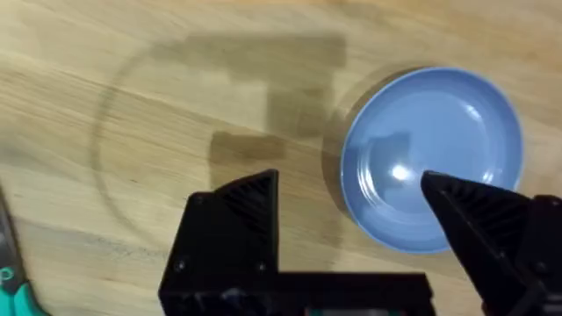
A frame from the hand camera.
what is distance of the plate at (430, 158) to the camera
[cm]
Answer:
It's 31.5 centimetres away.
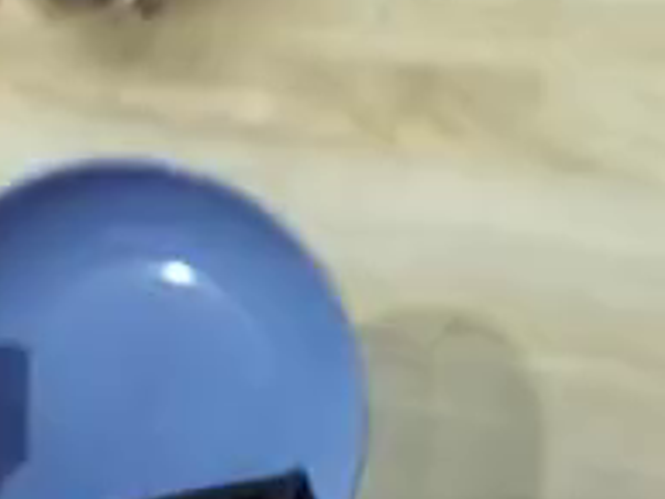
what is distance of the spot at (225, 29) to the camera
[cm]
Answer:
It's 73.7 centimetres away.
